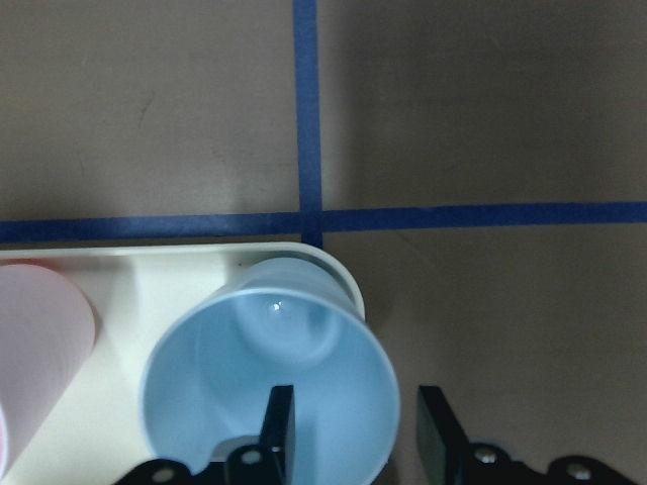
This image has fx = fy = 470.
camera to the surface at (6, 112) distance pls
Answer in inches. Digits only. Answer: 7.8
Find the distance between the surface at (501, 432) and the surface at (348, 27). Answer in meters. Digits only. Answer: 0.205
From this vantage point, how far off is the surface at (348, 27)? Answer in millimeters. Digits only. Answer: 195
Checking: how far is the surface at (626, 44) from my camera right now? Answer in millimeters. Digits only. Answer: 199
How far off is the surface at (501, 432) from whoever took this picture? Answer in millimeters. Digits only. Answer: 236
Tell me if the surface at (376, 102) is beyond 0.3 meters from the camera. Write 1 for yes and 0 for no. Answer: 0
